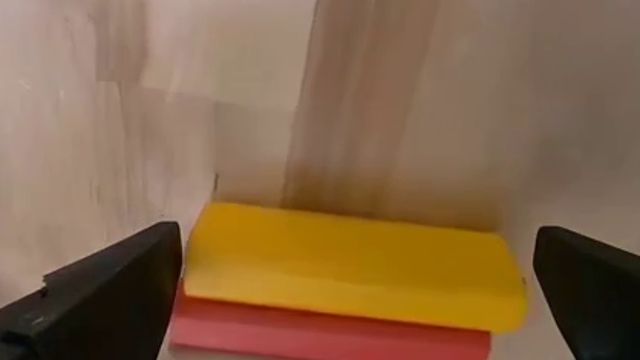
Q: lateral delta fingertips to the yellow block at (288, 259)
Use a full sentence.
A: The lateral move that lines the hand up with the yellow block at (288, 259) is 16 millimetres left.
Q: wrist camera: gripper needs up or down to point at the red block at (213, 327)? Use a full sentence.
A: For the jaws to point directly at the red block at (213, 327), the camera frame direction is down.
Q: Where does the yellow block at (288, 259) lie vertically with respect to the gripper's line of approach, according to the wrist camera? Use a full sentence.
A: In the gripper frame, the vertical correction needed to align with the yellow block at (288, 259) is 2 millimetres down.
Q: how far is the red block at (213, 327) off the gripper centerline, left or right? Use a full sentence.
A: The lateral offset of the red block at (213, 327) from the gripper fingertips is 33 millimetres left.
